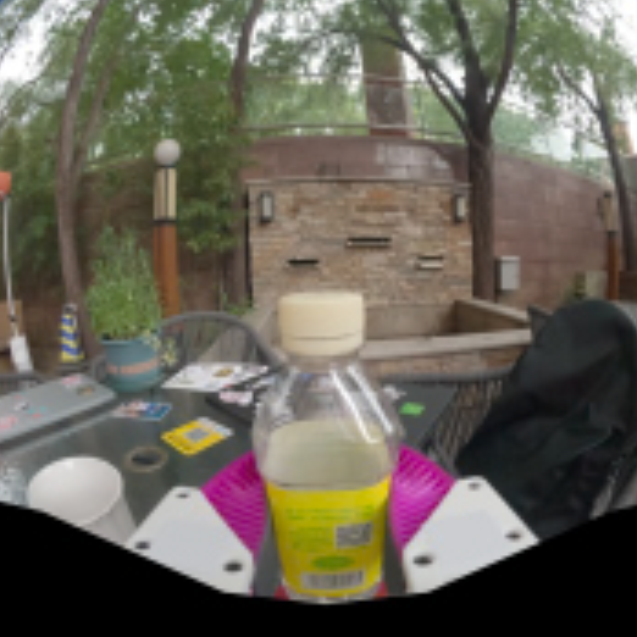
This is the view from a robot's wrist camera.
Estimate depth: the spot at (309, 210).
334.0 cm.
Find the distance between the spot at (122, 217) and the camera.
Somewhere near 288.1 cm.
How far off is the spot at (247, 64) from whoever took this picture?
Roughly 290.9 cm.
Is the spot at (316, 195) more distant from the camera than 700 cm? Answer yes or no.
No.
